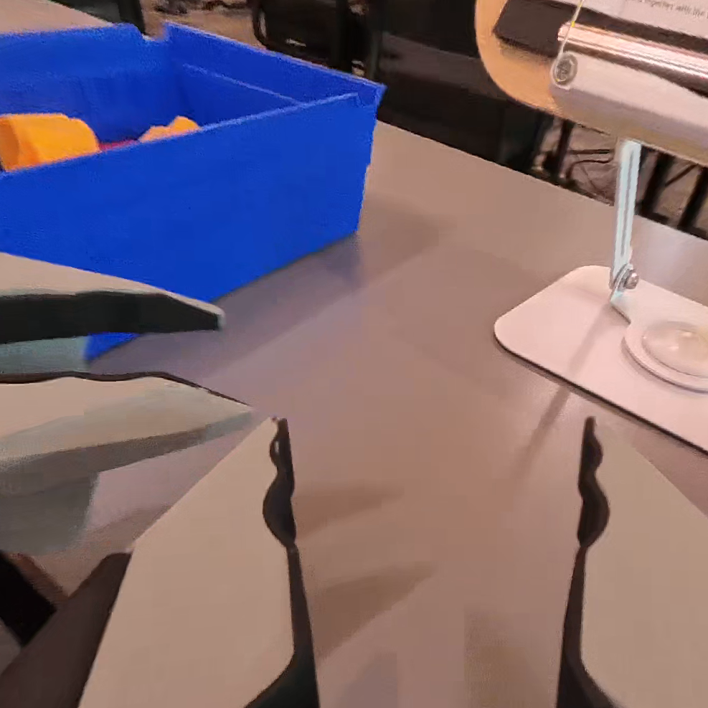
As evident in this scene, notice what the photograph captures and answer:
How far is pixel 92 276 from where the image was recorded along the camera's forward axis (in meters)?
0.190

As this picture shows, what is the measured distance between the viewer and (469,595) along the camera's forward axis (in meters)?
0.218

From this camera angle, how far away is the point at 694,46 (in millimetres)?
270

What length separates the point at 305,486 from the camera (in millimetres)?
268

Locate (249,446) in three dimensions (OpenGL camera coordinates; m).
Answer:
(-0.021, -0.020, -0.120)

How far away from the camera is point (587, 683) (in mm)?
60

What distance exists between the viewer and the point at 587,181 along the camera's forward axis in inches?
114.88

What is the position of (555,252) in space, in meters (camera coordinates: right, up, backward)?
(0.174, 0.081, -0.499)

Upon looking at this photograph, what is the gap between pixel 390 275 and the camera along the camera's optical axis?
446mm

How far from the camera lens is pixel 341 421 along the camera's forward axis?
30.8 centimetres

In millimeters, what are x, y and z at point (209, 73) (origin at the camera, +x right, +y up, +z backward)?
(-107, 211, -541)

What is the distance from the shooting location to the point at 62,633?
3.02 inches

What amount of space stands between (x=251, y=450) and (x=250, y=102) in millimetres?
461
